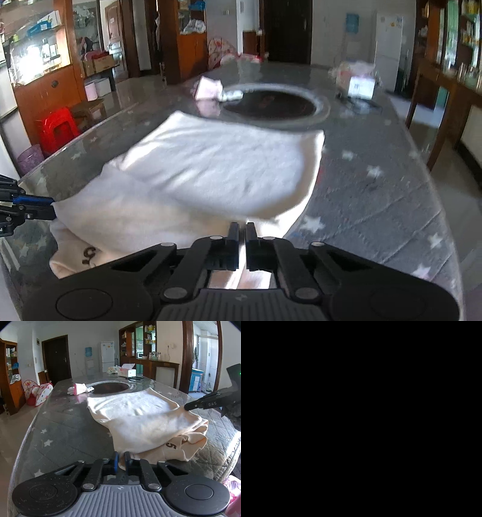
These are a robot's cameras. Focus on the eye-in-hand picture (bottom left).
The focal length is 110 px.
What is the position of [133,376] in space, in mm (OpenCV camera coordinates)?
(90, -375, 770)

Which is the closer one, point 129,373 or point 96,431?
point 96,431

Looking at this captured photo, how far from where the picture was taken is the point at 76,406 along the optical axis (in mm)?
384

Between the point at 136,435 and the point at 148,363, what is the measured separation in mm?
1897

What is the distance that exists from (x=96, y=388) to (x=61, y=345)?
4289 mm

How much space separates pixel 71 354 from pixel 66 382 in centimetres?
377.7

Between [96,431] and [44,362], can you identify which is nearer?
[96,431]

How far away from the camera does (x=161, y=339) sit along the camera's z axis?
6.345ft

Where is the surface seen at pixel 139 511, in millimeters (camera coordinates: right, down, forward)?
(8, 40, 42)

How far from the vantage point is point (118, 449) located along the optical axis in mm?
188

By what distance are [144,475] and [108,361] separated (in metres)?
4.34

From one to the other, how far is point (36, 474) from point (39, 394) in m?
2.92

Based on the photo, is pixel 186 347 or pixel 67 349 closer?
pixel 186 347

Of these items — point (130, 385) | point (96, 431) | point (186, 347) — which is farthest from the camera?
point (186, 347)

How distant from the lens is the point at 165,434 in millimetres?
216

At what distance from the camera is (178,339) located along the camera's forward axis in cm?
153.6

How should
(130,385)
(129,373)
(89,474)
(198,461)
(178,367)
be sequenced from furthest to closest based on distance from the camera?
(178,367)
(129,373)
(130,385)
(198,461)
(89,474)

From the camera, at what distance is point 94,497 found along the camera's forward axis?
0.167ft

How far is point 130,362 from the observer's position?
217.3cm

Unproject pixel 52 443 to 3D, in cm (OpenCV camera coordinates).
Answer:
(-16.3, 3.8, 22.6)

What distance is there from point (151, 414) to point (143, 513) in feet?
0.85

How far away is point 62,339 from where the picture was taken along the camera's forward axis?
2788mm

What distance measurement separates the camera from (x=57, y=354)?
3084 millimetres
